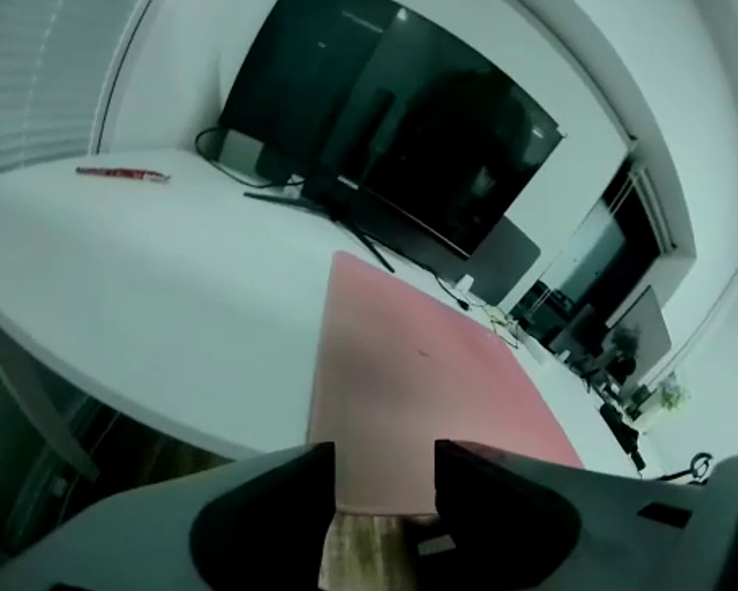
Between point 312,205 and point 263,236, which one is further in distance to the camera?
point 312,205

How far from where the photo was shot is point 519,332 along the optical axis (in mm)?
698

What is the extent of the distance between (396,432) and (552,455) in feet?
0.920

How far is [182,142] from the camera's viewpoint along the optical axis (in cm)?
54.9

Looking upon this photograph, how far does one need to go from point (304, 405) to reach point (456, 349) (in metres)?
0.275

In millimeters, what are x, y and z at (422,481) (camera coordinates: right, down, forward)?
(39, 136, 147)

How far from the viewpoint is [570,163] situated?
75.4 centimetres

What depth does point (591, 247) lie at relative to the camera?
3.470 ft

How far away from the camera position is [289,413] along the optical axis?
0.152 m

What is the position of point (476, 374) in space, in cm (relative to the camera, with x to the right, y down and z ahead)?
(16.1, 11.6, 33.5)

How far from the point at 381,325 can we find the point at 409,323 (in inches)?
2.54

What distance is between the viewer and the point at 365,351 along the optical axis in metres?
0.247

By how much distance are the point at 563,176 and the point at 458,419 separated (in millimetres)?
1070

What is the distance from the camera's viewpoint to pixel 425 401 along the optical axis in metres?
0.226

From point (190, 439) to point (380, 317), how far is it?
0.252 meters

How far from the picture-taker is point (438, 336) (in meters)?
0.370

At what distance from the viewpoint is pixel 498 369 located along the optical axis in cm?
39.8

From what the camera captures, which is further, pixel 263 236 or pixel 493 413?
pixel 263 236

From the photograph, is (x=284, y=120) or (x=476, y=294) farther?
(x=476, y=294)

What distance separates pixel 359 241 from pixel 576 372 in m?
1.206

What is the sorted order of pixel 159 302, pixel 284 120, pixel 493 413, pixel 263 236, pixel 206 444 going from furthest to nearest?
pixel 284 120, pixel 263 236, pixel 493 413, pixel 159 302, pixel 206 444

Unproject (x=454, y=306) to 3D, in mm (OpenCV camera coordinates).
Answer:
(214, 24, 587)

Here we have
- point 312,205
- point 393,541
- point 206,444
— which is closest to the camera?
point 206,444
